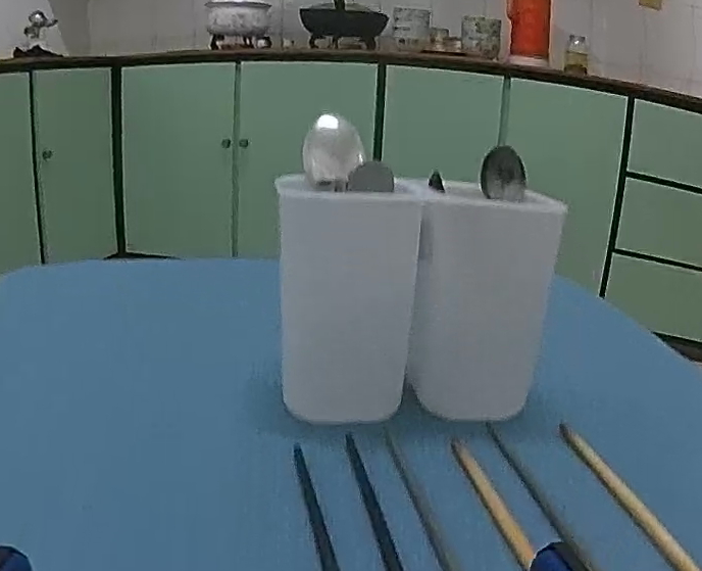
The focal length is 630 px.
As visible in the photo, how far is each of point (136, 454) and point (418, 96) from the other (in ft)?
5.470

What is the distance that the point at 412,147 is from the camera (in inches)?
72.56

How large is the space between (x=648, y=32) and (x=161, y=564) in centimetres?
238.7

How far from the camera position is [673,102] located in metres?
1.582

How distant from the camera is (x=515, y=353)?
0.335 meters

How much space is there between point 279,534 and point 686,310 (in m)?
1.838

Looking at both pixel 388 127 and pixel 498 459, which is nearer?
pixel 498 459

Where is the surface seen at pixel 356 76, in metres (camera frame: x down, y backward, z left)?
(-0.633, -1.822, -0.027)

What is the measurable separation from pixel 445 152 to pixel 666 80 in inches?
39.20

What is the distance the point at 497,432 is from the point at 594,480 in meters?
0.062

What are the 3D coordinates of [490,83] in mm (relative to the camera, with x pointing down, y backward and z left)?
(-588, -1721, -408)

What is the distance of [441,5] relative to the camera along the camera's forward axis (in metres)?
2.178

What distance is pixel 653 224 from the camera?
5.576 ft

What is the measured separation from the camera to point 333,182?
34.9 cm

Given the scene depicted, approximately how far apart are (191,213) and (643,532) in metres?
2.013

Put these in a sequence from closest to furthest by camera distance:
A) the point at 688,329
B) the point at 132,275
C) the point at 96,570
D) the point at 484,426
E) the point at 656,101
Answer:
the point at 96,570, the point at 484,426, the point at 132,275, the point at 656,101, the point at 688,329

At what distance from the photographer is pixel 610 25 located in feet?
6.669

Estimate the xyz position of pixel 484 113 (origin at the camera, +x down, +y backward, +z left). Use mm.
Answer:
(-503, -1754, -391)

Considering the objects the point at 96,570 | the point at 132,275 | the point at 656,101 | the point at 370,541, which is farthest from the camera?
the point at 656,101

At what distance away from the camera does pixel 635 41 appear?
2.024 meters

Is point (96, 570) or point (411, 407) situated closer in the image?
point (96, 570)

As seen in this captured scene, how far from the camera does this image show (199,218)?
6.927 feet

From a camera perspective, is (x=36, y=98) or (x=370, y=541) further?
(x=36, y=98)
